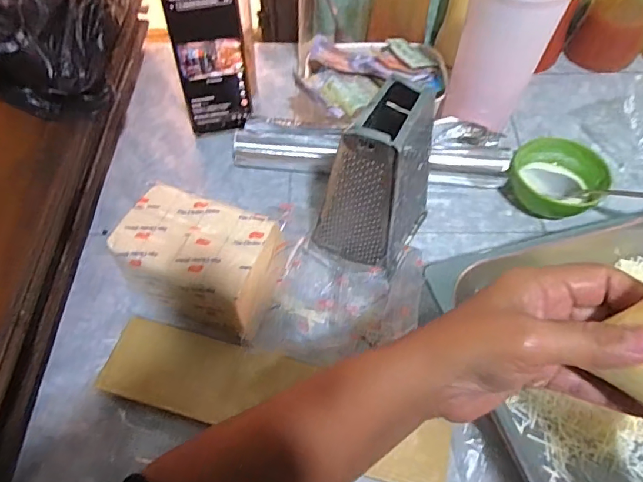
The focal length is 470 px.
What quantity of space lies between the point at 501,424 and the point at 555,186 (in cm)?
29.1

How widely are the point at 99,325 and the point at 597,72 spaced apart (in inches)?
27.50

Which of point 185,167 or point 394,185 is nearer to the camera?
point 394,185

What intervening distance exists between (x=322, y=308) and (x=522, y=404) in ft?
0.619

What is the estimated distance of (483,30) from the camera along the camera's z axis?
1.505 ft

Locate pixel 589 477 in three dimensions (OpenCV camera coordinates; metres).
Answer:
(0.206, 0.183, 0.372)

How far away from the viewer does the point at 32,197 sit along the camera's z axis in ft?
1.337

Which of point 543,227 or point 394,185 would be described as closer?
point 394,185

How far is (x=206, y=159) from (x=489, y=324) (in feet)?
1.337

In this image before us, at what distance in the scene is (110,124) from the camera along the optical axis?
1.732 ft

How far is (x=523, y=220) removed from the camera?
0.519 meters

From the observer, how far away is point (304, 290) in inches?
18.20

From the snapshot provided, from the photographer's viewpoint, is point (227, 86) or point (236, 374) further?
point (227, 86)

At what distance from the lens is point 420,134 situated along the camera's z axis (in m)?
0.390

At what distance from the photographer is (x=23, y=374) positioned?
0.365 meters

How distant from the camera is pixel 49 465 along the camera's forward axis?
0.357 metres

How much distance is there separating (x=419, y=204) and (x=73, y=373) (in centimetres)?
36.6

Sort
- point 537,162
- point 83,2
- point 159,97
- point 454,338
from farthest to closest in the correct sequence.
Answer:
1. point 159,97
2. point 537,162
3. point 83,2
4. point 454,338

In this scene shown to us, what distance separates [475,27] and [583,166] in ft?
0.613

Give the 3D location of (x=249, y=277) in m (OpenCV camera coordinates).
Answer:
(-0.061, 0.030, 0.387)

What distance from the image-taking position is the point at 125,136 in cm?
57.6

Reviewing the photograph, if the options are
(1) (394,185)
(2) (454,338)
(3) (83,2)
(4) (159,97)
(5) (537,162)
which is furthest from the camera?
(4) (159,97)

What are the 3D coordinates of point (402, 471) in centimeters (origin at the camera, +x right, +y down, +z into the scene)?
(6.1, 17.7, 35.8)
